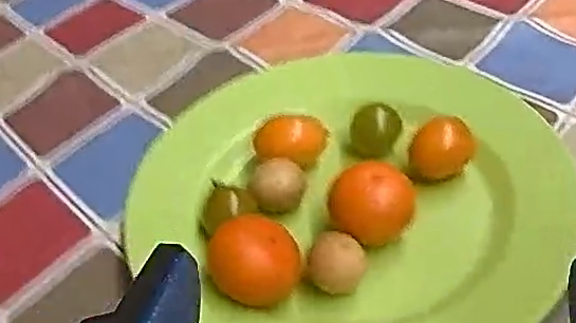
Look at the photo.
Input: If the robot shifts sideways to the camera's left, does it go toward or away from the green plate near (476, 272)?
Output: away from
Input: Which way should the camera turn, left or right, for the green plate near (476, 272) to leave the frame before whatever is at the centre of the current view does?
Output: left
